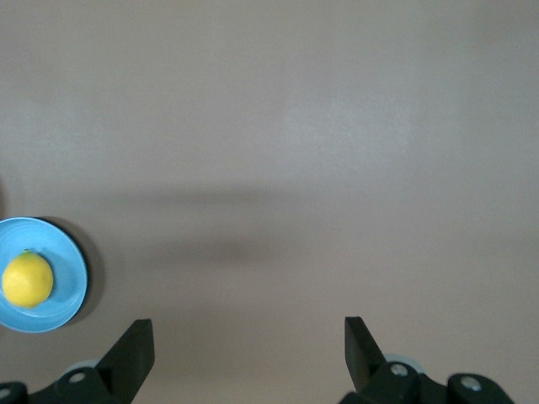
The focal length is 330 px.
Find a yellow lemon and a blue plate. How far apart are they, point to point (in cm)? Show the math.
Yellow lemon: pixel (28, 279), depth ≈ 50.6 cm
Blue plate: pixel (72, 278), depth ≈ 55.4 cm
Difference in the image plane ≈ 4.1 cm
Depth difference = 55.4 - 50.6 = 4.8 cm
Distance = sqrt(difference in the image plane^2 + depth difference^2) = sqrt(4.1^2 + 4.8^2) = 6.3 cm
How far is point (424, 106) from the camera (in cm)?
49.8
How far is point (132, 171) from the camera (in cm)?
53.3
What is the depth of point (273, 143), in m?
0.52
